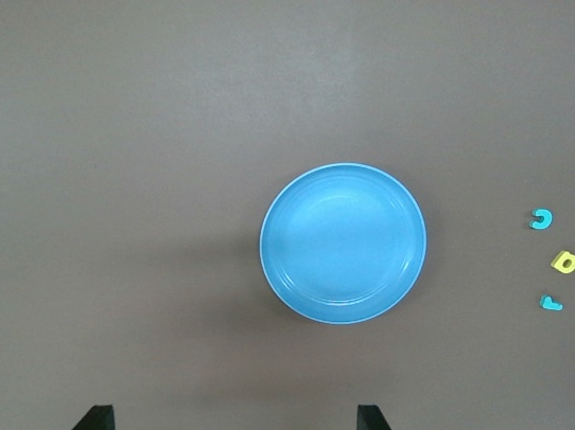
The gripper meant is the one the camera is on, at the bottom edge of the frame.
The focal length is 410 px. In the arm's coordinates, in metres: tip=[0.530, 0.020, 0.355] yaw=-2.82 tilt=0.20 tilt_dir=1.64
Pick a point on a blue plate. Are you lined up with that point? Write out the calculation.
Blue plate: at (342, 240)
Going straight down, the gripper lands at: (268, 230)
Gap right in the picture ≈ 0.089 m
Gap up in the picture ≈ -0.016 m
Picture right, in the arm's axes = (cos(yaw), sin(yaw)) = (cos(-2.82), sin(-2.82)) = (-0.949, -0.316)
Picture up, in the arm's axes = (-sin(yaw), cos(yaw)) = (0.316, -0.949)
Move = gap right × picture right + gap up × picture up = 0.089 × (-0.949, -0.316) + (-0.016) × (0.316, -0.949) = (-0.090, -0.013) m
Target = tip + move = (0.530, 0.020) + (-0.090, -0.013) = (0.440, 0.007) m
Length of the move = √((-0.090)² + (-0.013)²) = 0.091 m
Lined up (within 0.02 m)? 0.091 ≥ 0.02, so no
